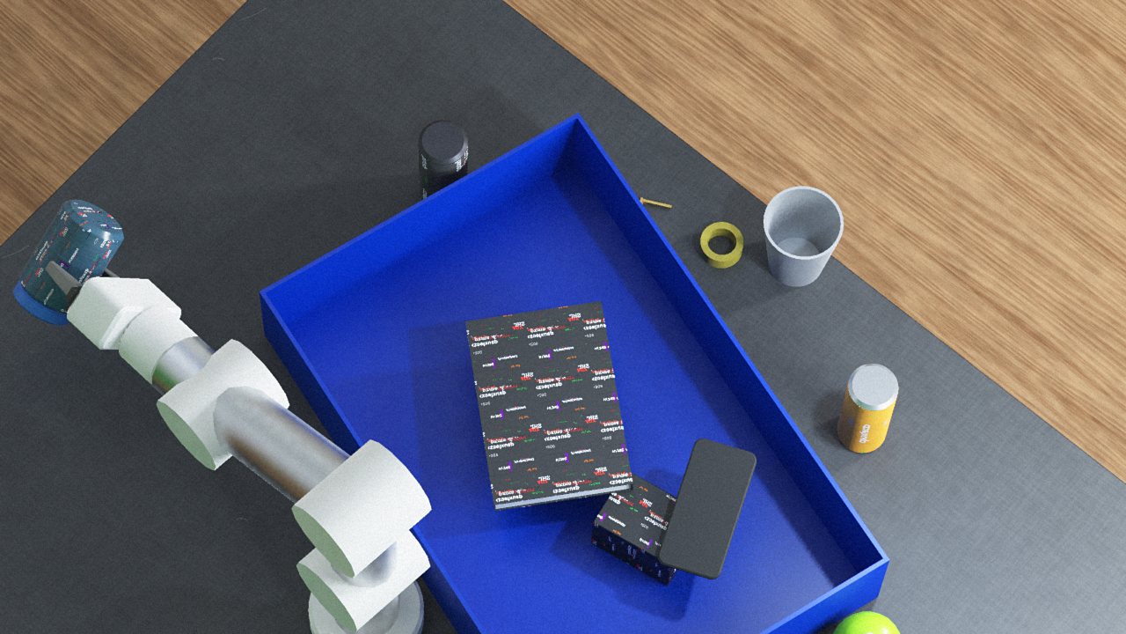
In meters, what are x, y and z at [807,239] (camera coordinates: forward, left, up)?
(4.229, -0.270, 0.085)

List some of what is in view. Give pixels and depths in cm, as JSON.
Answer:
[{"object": "can", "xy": [867, 408], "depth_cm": 401.9}, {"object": "cup", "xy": [800, 233], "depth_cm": 422.3}]

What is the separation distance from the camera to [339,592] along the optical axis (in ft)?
12.61

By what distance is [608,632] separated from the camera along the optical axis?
4.05m

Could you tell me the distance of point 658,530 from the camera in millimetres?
4024

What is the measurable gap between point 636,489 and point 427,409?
10.15 inches

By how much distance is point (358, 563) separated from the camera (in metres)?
3.70

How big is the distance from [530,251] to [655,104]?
105.3cm

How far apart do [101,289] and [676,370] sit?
0.64 m

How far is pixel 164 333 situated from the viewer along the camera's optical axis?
12.926 ft

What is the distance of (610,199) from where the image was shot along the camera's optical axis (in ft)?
13.78

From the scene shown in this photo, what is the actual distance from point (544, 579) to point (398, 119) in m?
0.56

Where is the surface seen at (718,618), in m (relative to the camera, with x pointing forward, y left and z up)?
(4.060, -0.164, -0.318)

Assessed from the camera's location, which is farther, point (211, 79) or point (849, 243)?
point (849, 243)

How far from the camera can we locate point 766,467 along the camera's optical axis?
4.13m

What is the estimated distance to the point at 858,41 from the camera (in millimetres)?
5280

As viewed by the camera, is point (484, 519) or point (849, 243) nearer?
point (484, 519)

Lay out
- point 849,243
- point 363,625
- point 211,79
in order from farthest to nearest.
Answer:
point 849,243
point 211,79
point 363,625
